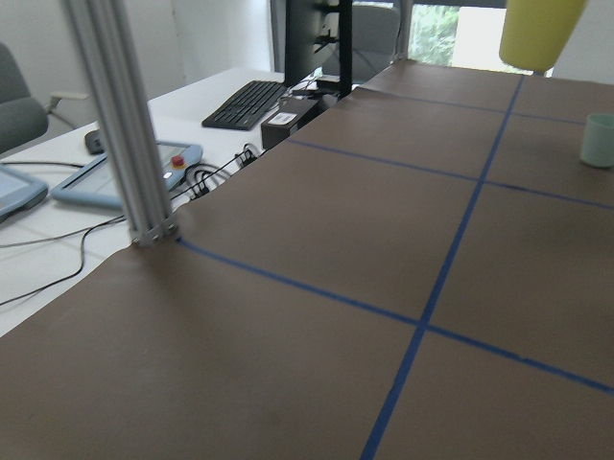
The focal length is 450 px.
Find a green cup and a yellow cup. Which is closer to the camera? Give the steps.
Green cup: pixel (598, 146), depth ≈ 81.0 cm
Yellow cup: pixel (538, 28), depth ≈ 43.8 cm
Compare the depths: 43.8 < 81.0
Answer: yellow cup
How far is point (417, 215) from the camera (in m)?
0.692
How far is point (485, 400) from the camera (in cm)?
42.2
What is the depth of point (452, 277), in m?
0.570
